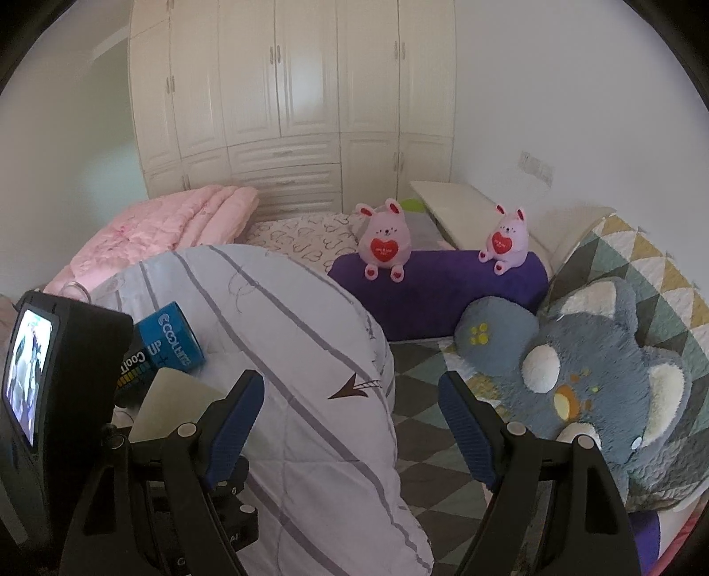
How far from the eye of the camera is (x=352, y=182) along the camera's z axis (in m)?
1.80

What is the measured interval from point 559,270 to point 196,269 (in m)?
0.80

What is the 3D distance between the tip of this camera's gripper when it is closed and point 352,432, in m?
0.09

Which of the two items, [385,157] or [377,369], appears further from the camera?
[385,157]

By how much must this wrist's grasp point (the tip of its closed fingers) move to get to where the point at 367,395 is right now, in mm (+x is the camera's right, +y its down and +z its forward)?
(14, 40, 88)

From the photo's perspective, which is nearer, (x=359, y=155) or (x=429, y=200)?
(x=429, y=200)

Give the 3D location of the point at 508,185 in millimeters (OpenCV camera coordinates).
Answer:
(774, -572, 1072)

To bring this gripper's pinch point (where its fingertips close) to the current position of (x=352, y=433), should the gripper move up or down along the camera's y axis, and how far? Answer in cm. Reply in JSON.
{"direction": "down", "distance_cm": 6.1}

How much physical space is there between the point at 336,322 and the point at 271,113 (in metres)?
1.80

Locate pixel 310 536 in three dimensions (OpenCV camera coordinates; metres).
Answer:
(-0.025, 0.150, 0.128)

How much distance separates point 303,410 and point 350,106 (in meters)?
1.85

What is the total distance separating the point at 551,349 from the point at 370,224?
0.45 meters

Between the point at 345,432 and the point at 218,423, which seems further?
the point at 345,432

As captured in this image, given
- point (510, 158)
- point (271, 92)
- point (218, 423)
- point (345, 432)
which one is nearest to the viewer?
point (218, 423)

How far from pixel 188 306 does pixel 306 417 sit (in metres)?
0.22

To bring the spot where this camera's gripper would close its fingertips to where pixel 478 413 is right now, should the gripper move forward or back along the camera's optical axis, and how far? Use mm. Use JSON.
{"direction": "back", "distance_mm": 50}

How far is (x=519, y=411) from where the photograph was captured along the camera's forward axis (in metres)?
0.45

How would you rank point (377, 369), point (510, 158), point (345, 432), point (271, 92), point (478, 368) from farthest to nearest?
point (271, 92) → point (510, 158) → point (478, 368) → point (377, 369) → point (345, 432)

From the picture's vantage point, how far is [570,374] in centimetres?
35.8

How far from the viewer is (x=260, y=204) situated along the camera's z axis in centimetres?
184.9

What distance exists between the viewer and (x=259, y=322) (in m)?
0.28

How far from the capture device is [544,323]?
19.00 inches

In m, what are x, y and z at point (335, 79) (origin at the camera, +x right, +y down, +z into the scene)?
(-0.087, -1.439, 1.315)

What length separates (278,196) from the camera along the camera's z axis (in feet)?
5.99

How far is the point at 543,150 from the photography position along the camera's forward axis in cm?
75.9

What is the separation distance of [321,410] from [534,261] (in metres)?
0.67

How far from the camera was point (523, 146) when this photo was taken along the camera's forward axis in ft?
2.88
